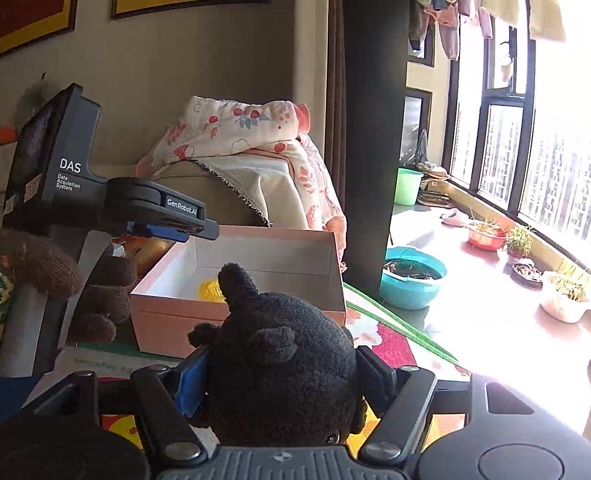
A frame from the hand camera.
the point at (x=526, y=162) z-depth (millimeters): 2171
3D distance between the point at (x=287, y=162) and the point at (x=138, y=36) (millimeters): 1142
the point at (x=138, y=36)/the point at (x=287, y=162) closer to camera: point at (x=287, y=162)
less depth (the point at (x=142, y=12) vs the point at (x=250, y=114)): point at (x=250, y=114)
